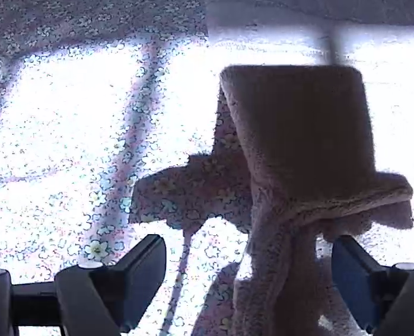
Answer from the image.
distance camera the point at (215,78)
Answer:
Roughly 281 millimetres from the viewpoint.
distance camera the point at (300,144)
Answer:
Roughly 197 millimetres from the viewpoint.
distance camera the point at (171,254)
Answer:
Roughly 221 millimetres from the viewpoint.
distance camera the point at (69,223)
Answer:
Roughly 236 millimetres from the viewpoint.
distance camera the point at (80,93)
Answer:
Roughly 291 millimetres from the viewpoint.
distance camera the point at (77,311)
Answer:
Roughly 84 millimetres from the viewpoint.
